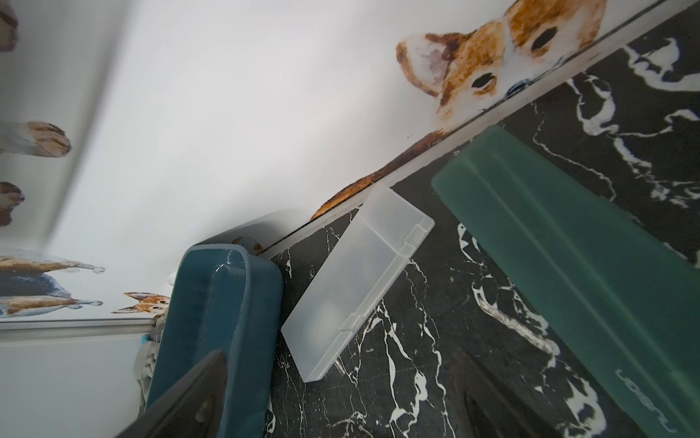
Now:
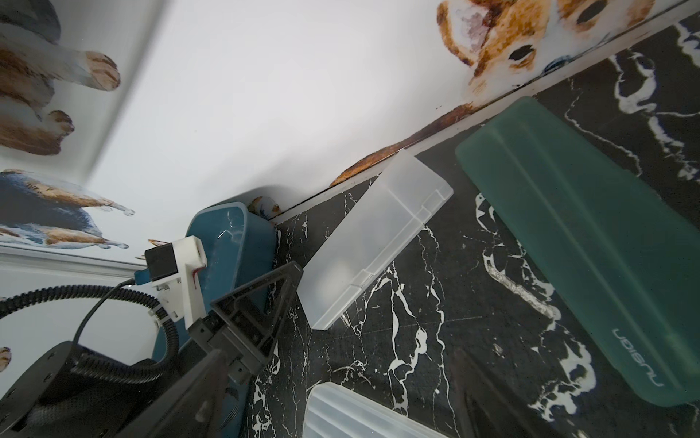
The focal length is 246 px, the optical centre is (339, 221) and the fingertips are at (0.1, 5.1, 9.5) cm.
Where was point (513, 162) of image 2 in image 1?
[490, 192]
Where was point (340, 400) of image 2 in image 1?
out of view
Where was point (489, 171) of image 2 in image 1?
[467, 202]
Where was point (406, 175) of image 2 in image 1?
[385, 209]
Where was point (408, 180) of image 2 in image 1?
[388, 215]
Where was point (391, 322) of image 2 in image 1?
[387, 367]
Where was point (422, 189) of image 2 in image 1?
[403, 224]
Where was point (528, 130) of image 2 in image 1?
[500, 160]
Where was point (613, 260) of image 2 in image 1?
[603, 292]
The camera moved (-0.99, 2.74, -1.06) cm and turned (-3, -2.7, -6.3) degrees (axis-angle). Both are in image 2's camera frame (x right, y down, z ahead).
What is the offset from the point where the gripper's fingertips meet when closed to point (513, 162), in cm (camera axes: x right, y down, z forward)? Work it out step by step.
Match in image 1: (490, 192)
Lens distortion: small
Corrected for the turn = (490, 192) rotated by (3, 2.7, 6.3) degrees = (511, 196)
Disparity in y = 196 − 162 = 34 px
Pixels from centre = 196 − 221 = -25 px
Depth = (focal length × move down − pixels from centre × move ahead) / disparity = (246 × 2.74 − (-25) × (-1.06)) / 34 = (674.04 − 26.5) / 34 = 647.54 / 34 = 19.0 cm
Right of the camera ≈ 13.5 cm
Down from the camera ≈ -4.3 cm
Offset = (right, down, depth) − fingertips = (13.5, -4.3, 19.0) − (0.1, 5.1, 9.5) = (13.4, -9.4, 9.5) cm
Between the fingers? no
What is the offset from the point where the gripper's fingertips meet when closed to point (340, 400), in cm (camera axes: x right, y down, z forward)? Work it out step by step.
Match in image 1: out of view, so can't triangulate
Estimated depth ≈ 25.7 cm
Right of the camera ≈ 0.1 cm
Down from the camera ≈ 17.5 cm
Offset = (right, down, depth) − fingertips = (0.1, 17.5, 25.7) − (0.1, 5.1, 9.5) = (0.0, 12.4, 16.2) cm
Between the fingers? no
